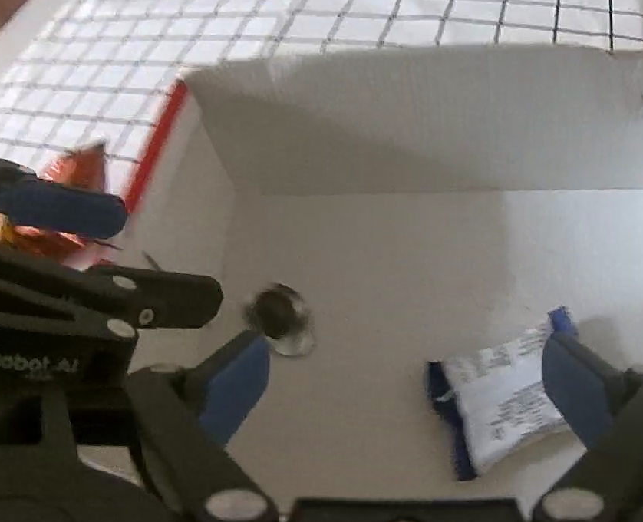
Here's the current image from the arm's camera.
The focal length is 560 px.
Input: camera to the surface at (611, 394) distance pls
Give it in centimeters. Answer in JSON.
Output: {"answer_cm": 8.9}
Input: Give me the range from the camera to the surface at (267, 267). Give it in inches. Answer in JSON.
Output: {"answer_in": 13.8}
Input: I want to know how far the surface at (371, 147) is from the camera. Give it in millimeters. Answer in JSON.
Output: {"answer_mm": 329}
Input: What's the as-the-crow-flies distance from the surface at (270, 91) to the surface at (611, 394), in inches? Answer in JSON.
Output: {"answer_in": 10.3}
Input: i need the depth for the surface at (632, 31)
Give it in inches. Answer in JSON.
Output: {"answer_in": 15.3}
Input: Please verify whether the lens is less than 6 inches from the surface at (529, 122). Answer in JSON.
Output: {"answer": false}
